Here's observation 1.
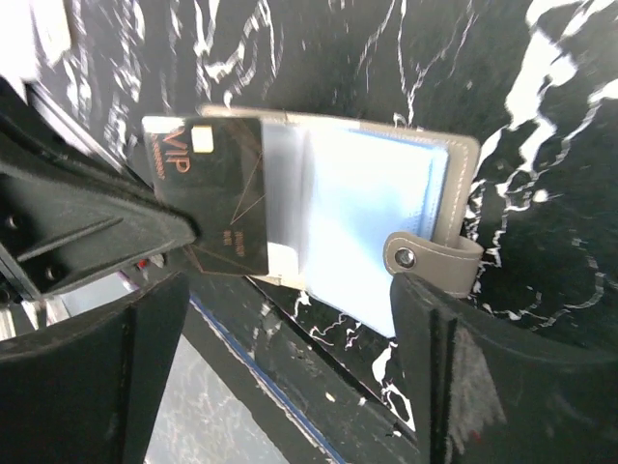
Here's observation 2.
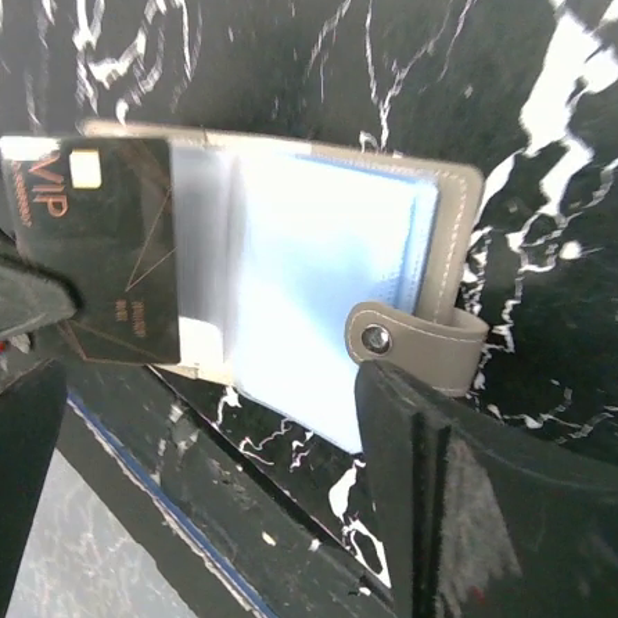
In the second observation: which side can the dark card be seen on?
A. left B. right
A
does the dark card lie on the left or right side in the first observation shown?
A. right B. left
B
